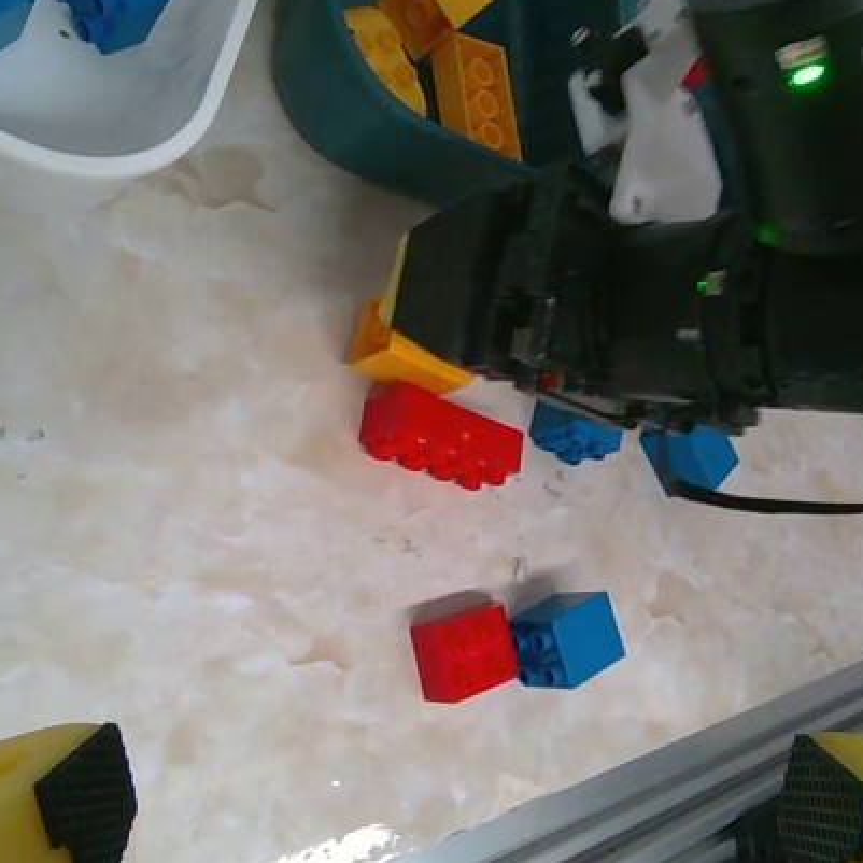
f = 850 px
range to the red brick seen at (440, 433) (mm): 343
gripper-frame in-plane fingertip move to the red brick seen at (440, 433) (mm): left by 7, down by 69
